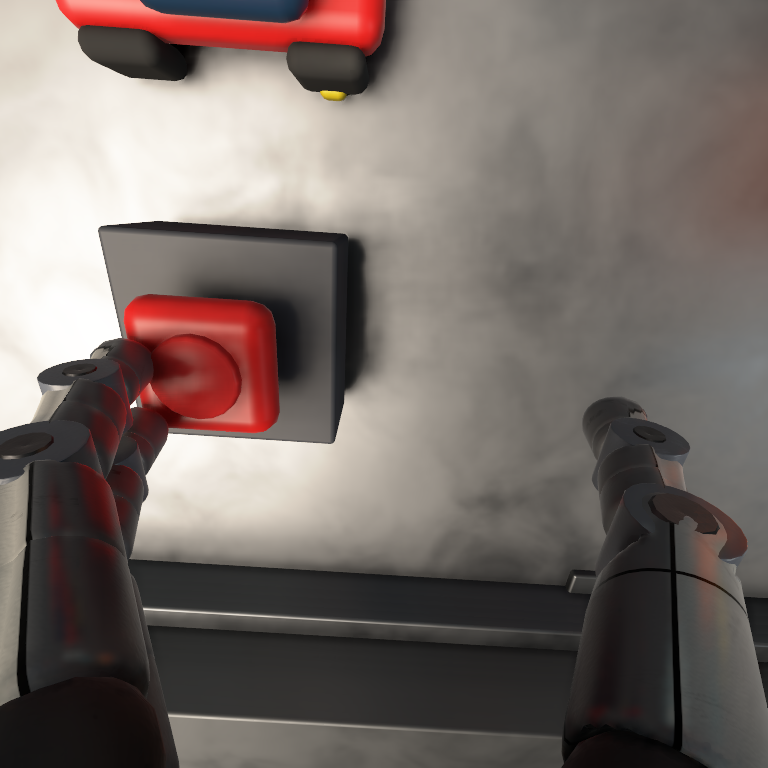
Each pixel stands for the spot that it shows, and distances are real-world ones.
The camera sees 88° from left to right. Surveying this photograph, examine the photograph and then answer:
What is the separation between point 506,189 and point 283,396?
123 mm

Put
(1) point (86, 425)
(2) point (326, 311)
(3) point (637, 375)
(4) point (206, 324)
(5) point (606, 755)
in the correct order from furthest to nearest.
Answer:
(3) point (637, 375) → (2) point (326, 311) → (4) point (206, 324) → (1) point (86, 425) → (5) point (606, 755)

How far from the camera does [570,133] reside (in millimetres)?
154

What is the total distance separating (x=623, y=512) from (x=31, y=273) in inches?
9.54

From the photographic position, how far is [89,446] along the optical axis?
6.9 centimetres

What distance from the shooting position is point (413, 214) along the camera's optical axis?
0.167 meters

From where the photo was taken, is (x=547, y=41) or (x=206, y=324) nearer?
(x=206, y=324)

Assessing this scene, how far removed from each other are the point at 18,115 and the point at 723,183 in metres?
0.280

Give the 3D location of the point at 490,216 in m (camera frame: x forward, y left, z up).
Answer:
(0.167, -0.045, 0.070)

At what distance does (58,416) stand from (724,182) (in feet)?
0.762

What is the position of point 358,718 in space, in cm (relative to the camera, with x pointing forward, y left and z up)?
(19.7, 1.3, -16.6)

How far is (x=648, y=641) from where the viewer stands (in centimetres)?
5.3

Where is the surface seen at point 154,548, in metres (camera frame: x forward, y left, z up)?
(0.250, 0.144, -0.104)

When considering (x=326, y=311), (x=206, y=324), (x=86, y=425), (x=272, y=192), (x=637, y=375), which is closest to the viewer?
(x=86, y=425)

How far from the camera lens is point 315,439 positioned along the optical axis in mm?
164

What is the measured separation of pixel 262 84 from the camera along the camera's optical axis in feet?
0.489

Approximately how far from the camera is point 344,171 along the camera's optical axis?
16.1 cm

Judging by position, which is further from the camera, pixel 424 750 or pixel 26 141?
pixel 424 750

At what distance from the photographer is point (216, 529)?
0.243m

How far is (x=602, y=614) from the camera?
0.061 meters

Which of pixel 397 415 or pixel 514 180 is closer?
pixel 514 180

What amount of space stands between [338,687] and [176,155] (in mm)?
263

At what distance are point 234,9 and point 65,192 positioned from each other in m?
0.109
